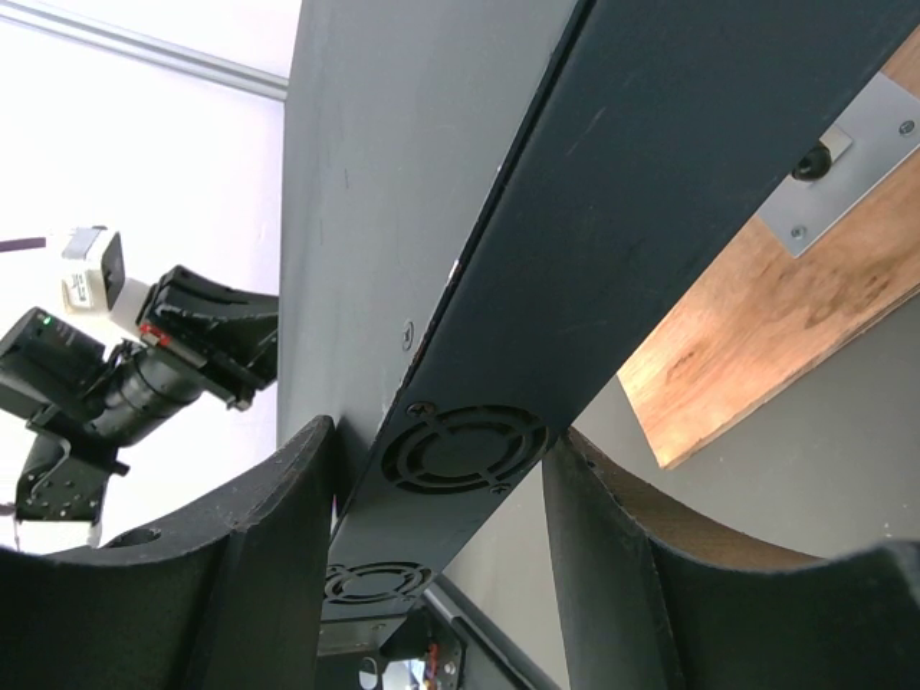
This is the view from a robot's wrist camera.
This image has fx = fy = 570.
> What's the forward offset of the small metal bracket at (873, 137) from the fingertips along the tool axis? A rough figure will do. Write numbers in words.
Twenty-two centimetres
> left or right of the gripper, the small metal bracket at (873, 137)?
Right
